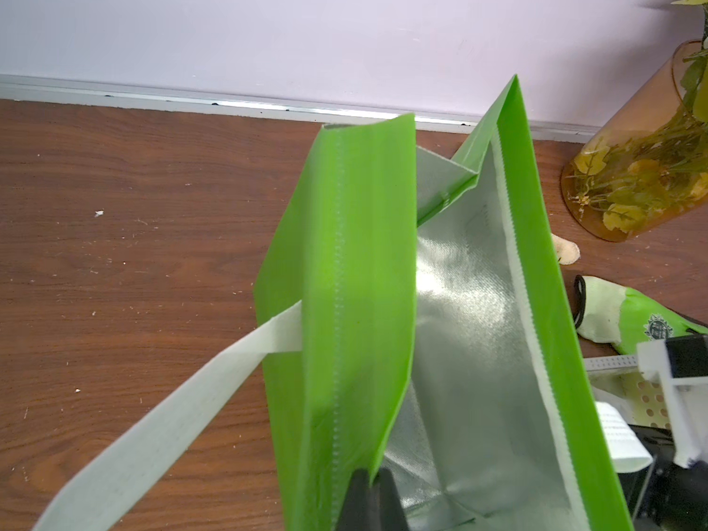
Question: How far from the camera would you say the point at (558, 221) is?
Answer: approximately 47.0 cm

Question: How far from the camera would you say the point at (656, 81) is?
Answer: approximately 38.2 cm

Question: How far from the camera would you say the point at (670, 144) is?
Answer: approximately 36.7 cm

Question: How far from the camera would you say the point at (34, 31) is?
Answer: approximately 37.6 cm

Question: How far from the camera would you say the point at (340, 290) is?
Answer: approximately 11.6 cm

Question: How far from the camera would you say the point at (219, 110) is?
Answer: approximately 43.4 cm

